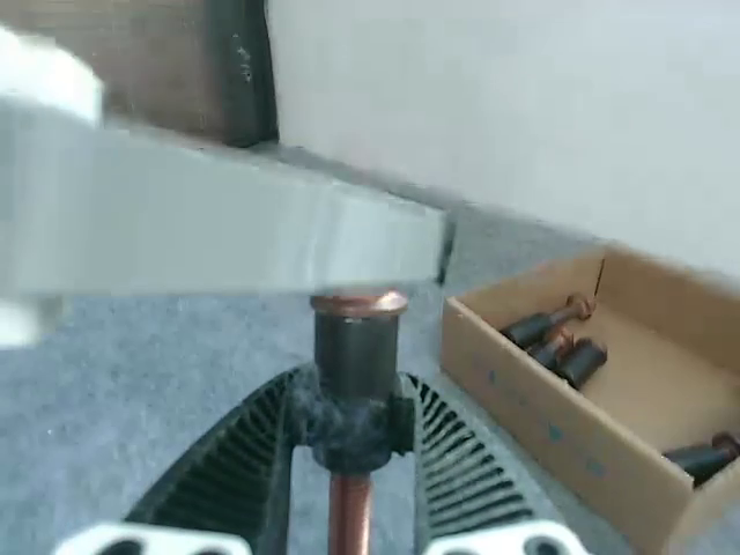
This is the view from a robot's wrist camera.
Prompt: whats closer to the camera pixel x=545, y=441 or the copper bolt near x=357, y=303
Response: The copper bolt near x=357, y=303

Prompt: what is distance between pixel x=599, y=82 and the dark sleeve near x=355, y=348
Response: 16.5 in

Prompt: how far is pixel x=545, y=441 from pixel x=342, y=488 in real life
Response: 6.7 in

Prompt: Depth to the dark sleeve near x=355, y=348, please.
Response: 4.2 in

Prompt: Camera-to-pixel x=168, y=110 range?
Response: 25.9 in

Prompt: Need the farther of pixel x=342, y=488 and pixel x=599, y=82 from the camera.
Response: Pixel x=599, y=82

